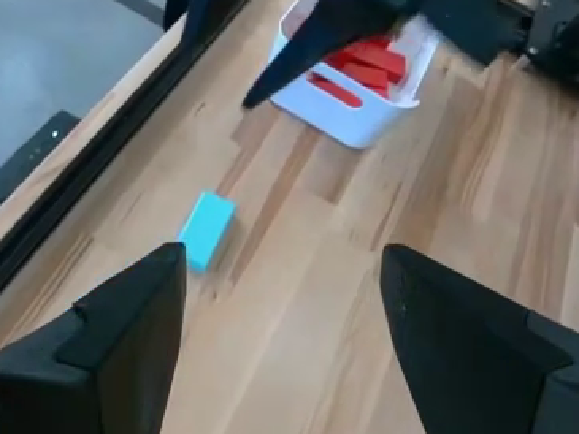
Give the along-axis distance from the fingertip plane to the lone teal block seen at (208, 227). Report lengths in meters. 0.273
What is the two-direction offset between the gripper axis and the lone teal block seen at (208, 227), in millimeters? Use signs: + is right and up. [-41, -118]
